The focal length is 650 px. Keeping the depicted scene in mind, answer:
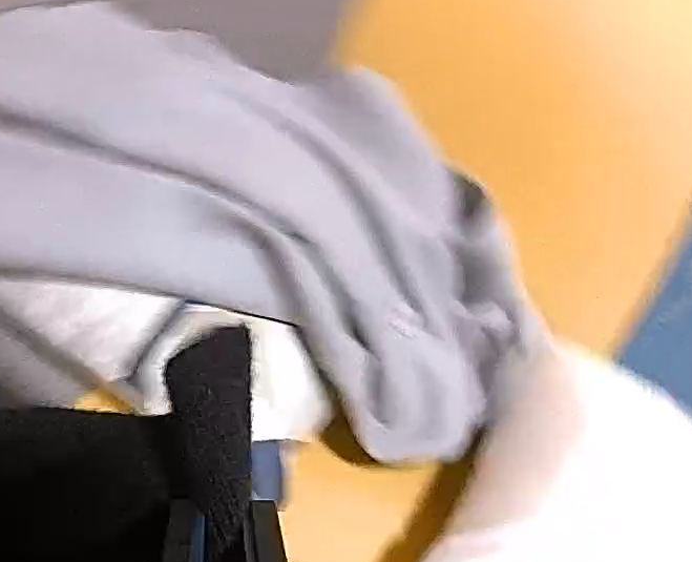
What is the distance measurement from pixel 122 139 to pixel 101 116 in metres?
0.035

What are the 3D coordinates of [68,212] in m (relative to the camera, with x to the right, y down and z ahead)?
(-0.203, -0.053, 0.444)

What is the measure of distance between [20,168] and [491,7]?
506mm

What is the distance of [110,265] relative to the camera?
0.439 m

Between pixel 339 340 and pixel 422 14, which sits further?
pixel 422 14

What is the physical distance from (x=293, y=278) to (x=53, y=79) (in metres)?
0.285

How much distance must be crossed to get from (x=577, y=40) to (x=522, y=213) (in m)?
0.203

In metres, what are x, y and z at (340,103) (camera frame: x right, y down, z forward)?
(-0.001, -0.163, 0.580)

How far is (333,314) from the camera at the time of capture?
48.0 centimetres

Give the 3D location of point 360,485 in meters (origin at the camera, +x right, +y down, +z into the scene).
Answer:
(0.014, 0.150, 0.461)

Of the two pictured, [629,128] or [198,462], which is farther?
[629,128]

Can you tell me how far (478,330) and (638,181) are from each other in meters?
0.270

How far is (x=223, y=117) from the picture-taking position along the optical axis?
20.60 inches

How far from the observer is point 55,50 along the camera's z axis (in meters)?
0.544

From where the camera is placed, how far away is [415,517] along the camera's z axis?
44.8 cm

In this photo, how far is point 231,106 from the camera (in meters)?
0.538

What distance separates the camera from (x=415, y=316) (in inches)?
20.92

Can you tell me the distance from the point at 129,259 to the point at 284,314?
0.119 meters

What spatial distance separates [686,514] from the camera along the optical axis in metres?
0.445

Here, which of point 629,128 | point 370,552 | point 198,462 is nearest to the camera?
point 198,462

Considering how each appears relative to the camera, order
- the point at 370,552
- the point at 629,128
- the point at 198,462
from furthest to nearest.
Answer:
the point at 629,128 > the point at 370,552 > the point at 198,462

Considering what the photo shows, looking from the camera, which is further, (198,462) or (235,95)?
(235,95)

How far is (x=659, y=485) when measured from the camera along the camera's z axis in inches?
18.17
